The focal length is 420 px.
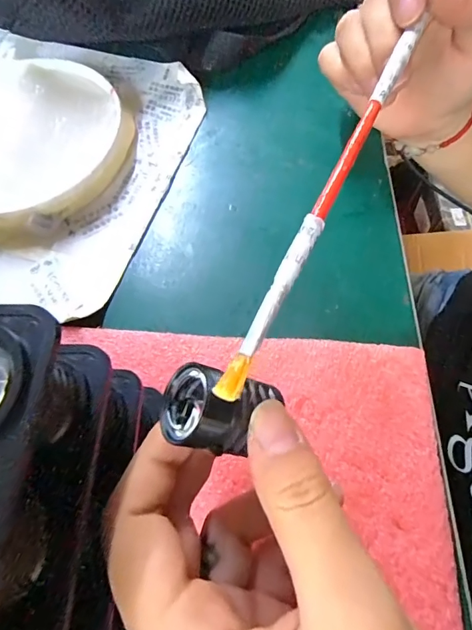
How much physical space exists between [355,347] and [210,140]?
0.157 m

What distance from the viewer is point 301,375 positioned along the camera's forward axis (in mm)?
195

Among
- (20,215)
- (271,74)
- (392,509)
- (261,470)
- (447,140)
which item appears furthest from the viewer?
(271,74)

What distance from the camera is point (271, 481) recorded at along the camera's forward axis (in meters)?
0.119

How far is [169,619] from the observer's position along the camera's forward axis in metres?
0.113

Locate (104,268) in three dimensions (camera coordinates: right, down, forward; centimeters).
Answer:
(-7.0, -2.7, 23.0)

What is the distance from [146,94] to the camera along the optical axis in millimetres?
271

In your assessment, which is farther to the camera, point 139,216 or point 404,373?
point 139,216

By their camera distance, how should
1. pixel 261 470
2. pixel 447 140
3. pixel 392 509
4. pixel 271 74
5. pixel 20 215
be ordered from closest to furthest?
pixel 261 470 → pixel 392 509 → pixel 20 215 → pixel 447 140 → pixel 271 74

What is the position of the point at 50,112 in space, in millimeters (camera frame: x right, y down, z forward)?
(-116, -129, 257)

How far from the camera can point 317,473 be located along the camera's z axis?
0.120 m

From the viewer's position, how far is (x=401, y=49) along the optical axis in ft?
0.505

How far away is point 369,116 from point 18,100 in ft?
0.756

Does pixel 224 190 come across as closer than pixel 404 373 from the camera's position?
No

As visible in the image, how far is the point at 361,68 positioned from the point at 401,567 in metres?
0.207

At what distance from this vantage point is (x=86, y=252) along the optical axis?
235 millimetres

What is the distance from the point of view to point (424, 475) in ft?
0.586

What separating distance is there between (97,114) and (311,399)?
8.19 inches

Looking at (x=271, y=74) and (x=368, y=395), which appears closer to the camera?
(x=368, y=395)

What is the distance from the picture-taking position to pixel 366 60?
0.175 metres

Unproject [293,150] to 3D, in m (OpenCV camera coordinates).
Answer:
(0.037, -0.106, 0.256)

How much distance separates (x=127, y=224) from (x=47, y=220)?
0.042 m

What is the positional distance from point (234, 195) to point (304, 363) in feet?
0.363
